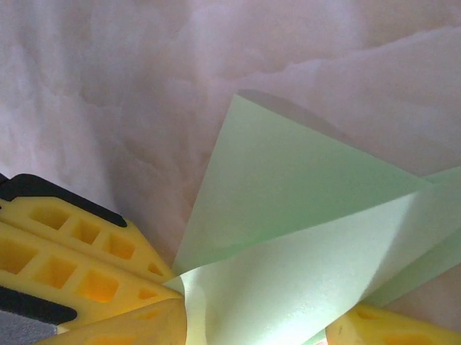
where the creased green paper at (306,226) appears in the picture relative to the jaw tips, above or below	above
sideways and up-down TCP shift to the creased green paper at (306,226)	right: 0.5 in, up: 1.0 in
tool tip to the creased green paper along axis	0.4 in
